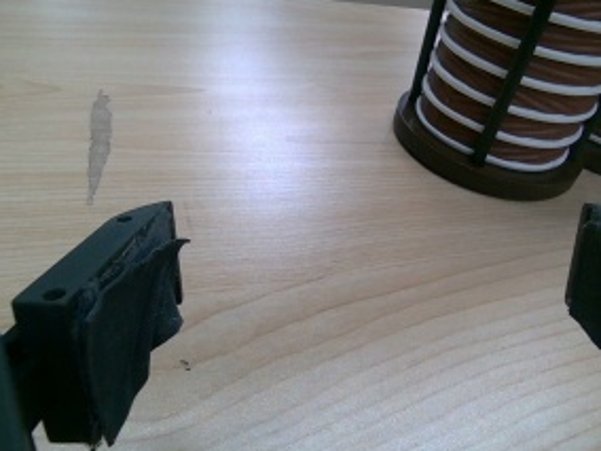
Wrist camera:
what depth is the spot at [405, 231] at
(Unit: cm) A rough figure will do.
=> 20 centimetres
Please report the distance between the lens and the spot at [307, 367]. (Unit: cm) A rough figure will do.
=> 14 centimetres
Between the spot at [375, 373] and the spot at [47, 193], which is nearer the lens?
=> the spot at [375, 373]
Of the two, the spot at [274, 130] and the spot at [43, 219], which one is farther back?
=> the spot at [274, 130]
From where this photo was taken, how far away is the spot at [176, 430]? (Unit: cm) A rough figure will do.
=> 12 centimetres
